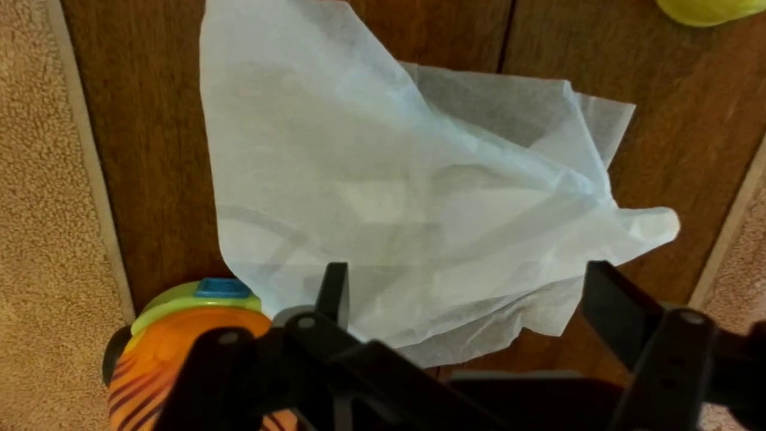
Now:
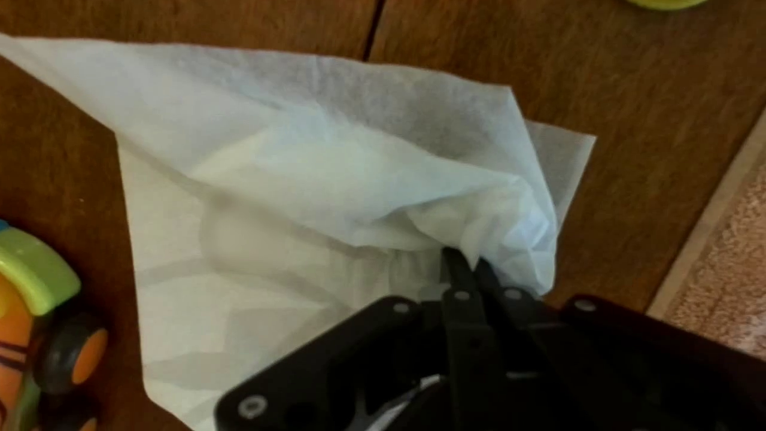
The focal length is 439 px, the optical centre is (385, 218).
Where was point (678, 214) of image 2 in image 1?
[731, 169]
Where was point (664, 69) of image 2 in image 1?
[714, 67]
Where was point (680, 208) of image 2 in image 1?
[732, 164]
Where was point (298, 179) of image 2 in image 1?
[458, 204]
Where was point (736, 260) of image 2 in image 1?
out of view
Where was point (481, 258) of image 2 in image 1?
moved
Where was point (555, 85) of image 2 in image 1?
[634, 95]
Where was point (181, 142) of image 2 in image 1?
[369, 195]
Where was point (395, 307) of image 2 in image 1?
on the gripper
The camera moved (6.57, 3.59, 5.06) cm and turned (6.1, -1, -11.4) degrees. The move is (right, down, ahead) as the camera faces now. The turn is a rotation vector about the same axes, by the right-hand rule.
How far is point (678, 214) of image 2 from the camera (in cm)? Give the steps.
In image 1: (731, 169)
Lens distortion: small
With the camera's turn undone = (731, 169) rotated by (-6.1, 1, 11.4) degrees = (743, 286)
Shift in y = 286 − 214 = 72 px
Pixels from centre = 286 − 218 = 68 px
Depth = (focal length × move down − pixels from centre × move ahead) ÷ shift = (439 × 3.59 − 68 × 5.06) ÷ 72 = (1576.01 − 344.08) ÷ 72 = 1231.93 ÷ 72 = 17.1 cm
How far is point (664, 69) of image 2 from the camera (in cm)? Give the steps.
In image 1: (714, 67)
Lens distortion: small
With the camera's turn undone = (714, 67) rotated by (-6.1, 1, 11.4) degrees = (737, 183)
Shift in y = 183 − 69 = 114 px
Pixels from centre = 183 − 218 = -35 px
Depth = (focal length × move down − pixels from centre × move ahead) ÷ shift = (439 × 3.59 − (-35) × 5.06) ÷ 114 = (1576.01 − (-177.1)) ÷ 114 = 1753.11 ÷ 114 = 15.4 cm
